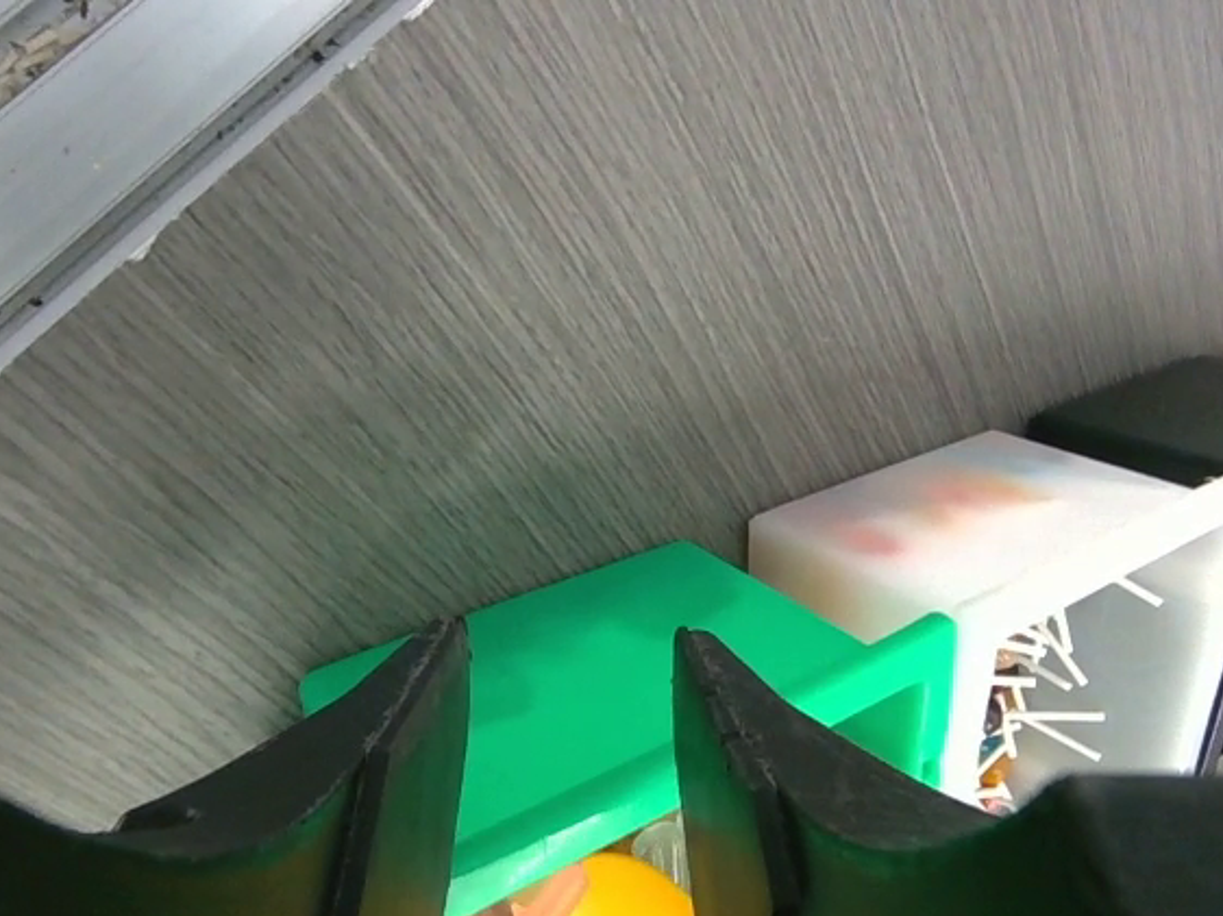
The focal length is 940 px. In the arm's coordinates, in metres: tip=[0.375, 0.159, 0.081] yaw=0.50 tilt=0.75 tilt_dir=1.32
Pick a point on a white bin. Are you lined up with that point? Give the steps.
White bin: at (995, 531)
Spot straight below the gripper: (412, 528)
Error right in the image ≈ 0.132 m
Error up in the image ≈ -0.011 m
Image right, in the arm's axes = (cos(yaw), sin(yaw)) = (cos(0.50), sin(0.50)) = (0.878, 0.479)
Image up, in the arm's axes = (-sin(yaw), cos(yaw)) = (-0.479, 0.878)
Move = error right * image right + error up * image up = 0.132 * (0.878, 0.479) + (-0.011) * (-0.479, 0.878) = (0.121, 0.054) m
Target = tip + move = (0.375, 0.159) + (0.121, 0.054) = (0.496, 0.213) m
Distance to move = sqrt(0.121^2 + 0.054^2) = 0.133 m
Lined up (within 0.02 m)? 0.133 >= 0.02, so no
